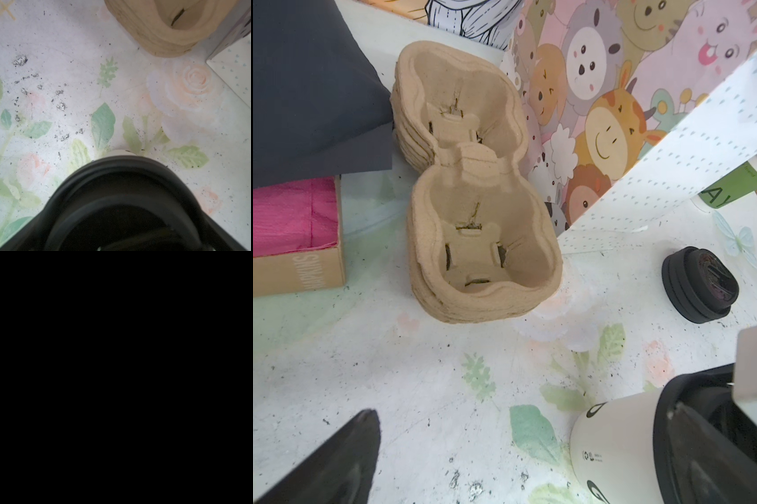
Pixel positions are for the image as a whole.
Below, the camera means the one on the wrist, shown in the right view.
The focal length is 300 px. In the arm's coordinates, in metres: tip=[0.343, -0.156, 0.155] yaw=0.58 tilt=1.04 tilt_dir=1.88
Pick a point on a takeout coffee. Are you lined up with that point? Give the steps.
Takeout coffee: at (614, 455)
Going straight down, the gripper lands at: (435, 435)
Error right in the image ≈ 0.102 m
Error up in the image ≈ -0.011 m
Image right, in the arm's axes = (cos(yaw), sin(yaw)) = (cos(0.58), sin(0.58)) = (0.836, 0.548)
Image up, in the arm's axes = (-sin(yaw), cos(yaw)) = (-0.548, 0.836)
Move = error right · image right + error up · image up = 0.102 · (0.836, 0.548) + (-0.011) · (-0.548, 0.836) = (0.091, 0.047) m
New position = tip + move = (0.343, -0.156) + (0.091, 0.047) = (0.434, -0.109) m
Length of the move = √(0.091² + 0.047²) = 0.102 m
Lined up (within 0.02 m)? 0.102 ≥ 0.02, so no
